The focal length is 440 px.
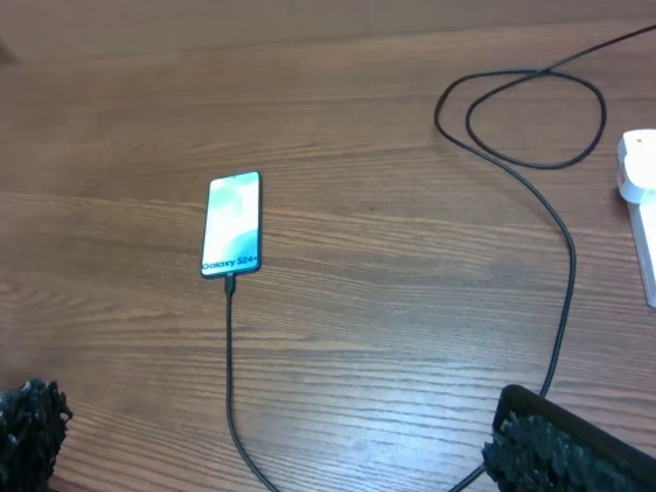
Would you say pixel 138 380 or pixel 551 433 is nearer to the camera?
pixel 551 433

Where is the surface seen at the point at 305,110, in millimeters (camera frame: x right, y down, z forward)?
(-36, -208, 677)

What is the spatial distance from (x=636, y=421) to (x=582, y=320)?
0.090m

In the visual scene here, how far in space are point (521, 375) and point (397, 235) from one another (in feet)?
0.624

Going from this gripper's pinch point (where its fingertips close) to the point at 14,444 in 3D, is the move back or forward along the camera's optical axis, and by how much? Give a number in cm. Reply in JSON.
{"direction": "back", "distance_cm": 2.2}

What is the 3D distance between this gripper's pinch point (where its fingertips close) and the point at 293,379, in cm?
36.8

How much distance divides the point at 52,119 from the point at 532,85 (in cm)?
82.2

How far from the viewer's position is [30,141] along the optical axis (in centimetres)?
77.1

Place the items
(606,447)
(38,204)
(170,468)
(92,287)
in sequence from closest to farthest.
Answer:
(606,447) < (170,468) < (92,287) < (38,204)

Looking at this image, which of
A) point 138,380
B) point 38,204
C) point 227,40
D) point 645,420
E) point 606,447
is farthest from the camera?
point 227,40

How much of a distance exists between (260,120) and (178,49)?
1.056 feet

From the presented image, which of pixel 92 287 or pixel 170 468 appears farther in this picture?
pixel 92 287

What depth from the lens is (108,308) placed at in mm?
533

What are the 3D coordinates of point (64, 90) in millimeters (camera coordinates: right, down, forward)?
(-538, -318, 850)

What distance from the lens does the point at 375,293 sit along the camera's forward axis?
0.486m

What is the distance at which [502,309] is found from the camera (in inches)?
17.91

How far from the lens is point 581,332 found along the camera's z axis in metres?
0.431

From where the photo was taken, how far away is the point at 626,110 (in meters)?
0.569

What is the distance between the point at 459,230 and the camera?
51.3cm

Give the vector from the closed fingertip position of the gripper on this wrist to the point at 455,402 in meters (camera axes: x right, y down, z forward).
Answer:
(0.124, 0.107, 0.319)

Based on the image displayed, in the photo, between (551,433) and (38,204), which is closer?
(551,433)

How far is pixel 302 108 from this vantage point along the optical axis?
680mm

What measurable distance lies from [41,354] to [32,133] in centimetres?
49.6

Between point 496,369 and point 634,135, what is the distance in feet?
1.002

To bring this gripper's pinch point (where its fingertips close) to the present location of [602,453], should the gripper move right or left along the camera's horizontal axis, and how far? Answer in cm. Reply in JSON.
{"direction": "right", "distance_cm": 5.1}

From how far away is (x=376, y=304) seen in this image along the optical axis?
1.570 ft

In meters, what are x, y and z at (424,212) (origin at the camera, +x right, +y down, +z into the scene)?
(0.111, -0.039, 0.533)
